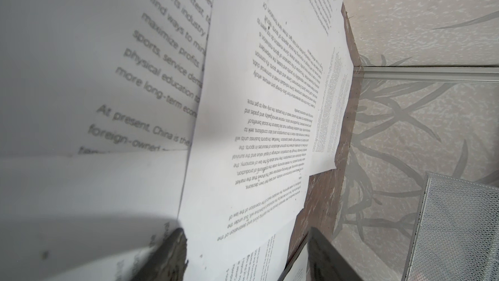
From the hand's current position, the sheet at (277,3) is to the right.
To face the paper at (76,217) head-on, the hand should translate five centimetres to the left and four centimetres up.
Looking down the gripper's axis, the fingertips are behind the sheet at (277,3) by nine centimetres.
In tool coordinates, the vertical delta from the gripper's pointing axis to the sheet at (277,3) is ten centimetres up.
